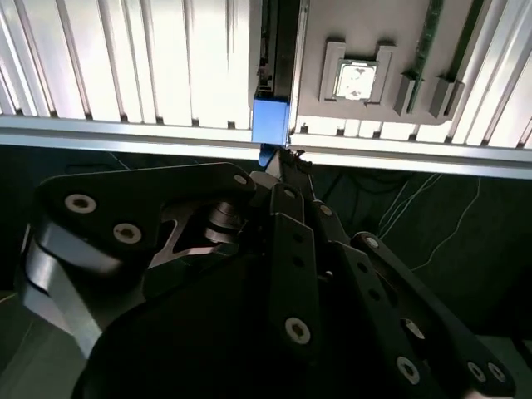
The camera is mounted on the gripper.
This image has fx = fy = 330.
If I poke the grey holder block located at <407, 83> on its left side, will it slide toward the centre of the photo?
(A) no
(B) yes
(A) no

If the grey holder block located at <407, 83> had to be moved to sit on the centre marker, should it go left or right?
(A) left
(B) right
(A) left

